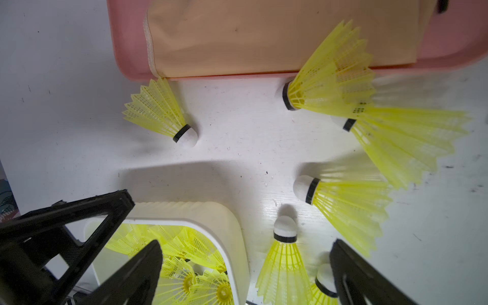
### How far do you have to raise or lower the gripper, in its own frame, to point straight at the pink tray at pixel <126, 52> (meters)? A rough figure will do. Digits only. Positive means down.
-0.10

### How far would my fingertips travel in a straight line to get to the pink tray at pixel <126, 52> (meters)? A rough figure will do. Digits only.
0.28

